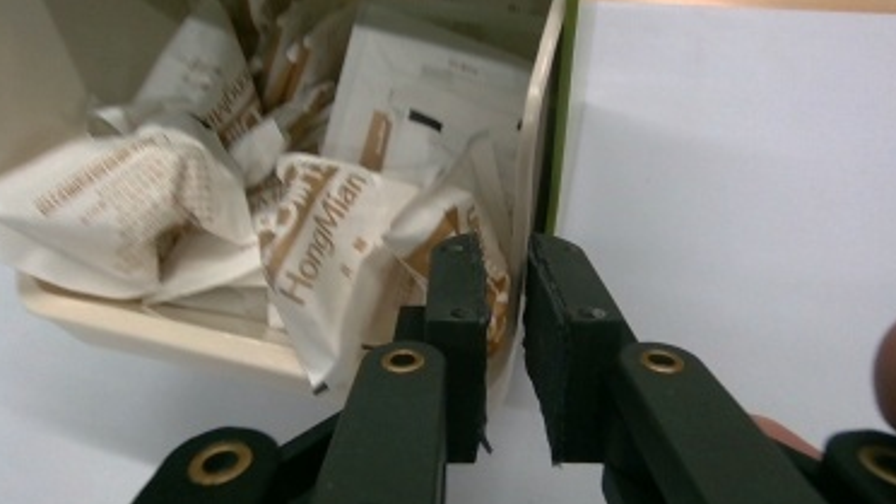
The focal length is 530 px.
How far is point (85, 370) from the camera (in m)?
0.19
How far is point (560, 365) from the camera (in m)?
0.08
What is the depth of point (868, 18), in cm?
27.9
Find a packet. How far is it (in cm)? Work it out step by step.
Location: (90, 213)
Edges: (75, 142), (148, 295)
Size in pixels = √((148 - 75)² + (295 - 142)²) = 170 px
True size ≈ 3.8 cm
Distance from the camera = focal length × true size / size in pixels = 530 × 3.8 / 170 = 11.8 cm
